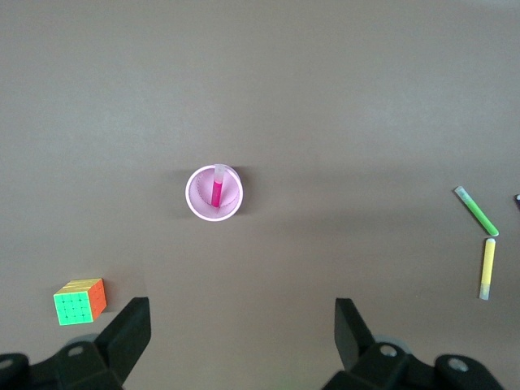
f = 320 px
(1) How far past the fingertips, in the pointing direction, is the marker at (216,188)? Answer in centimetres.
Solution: 36.5
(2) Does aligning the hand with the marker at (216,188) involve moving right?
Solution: No
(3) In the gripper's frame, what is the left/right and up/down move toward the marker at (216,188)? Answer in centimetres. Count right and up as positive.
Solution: (-6.6, 4.6)
